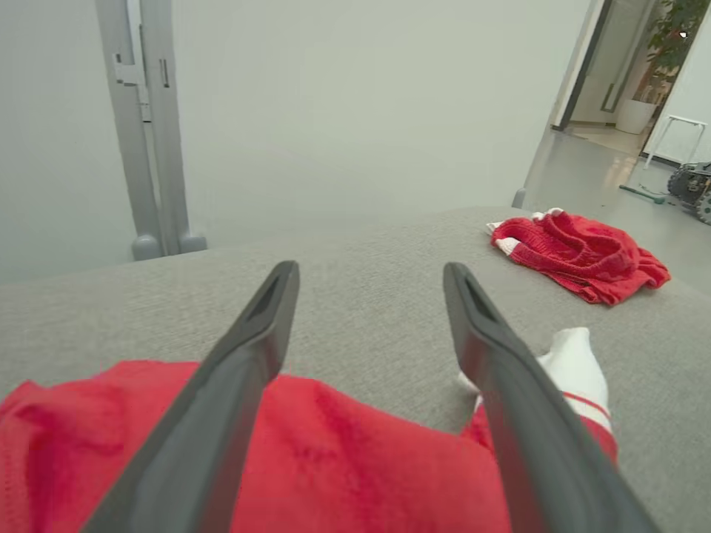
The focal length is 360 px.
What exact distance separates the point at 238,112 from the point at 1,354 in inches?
17.68

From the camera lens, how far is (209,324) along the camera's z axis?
24.6cm

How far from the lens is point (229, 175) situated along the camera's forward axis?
592mm

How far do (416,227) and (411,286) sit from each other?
6.01 inches

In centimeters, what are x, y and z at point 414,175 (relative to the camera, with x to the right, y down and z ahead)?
(13.4, -20.5, 80.8)

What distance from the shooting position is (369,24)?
580mm

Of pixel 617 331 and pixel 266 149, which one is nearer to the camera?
pixel 617 331

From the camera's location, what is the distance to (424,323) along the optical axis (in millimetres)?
274

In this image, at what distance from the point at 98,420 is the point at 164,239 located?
0.54 meters

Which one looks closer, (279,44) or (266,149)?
(279,44)

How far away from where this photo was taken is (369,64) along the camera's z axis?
0.62m

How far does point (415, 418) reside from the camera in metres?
0.20

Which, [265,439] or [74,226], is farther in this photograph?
[74,226]

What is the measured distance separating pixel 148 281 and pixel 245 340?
251 millimetres

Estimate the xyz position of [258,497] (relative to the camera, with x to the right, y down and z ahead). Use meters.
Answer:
(-0.032, 0.077, 0.122)

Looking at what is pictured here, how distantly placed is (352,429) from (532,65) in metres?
0.97

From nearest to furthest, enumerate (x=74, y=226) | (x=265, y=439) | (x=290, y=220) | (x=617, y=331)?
(x=265, y=439)
(x=617, y=331)
(x=74, y=226)
(x=290, y=220)

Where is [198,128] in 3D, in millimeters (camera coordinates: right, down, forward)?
(-232, -206, 532)

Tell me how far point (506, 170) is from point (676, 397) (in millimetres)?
829

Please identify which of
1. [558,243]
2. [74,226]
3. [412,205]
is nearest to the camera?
[558,243]

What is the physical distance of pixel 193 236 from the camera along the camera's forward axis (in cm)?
61.1

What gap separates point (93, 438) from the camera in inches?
4.66

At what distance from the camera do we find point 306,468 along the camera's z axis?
131 millimetres
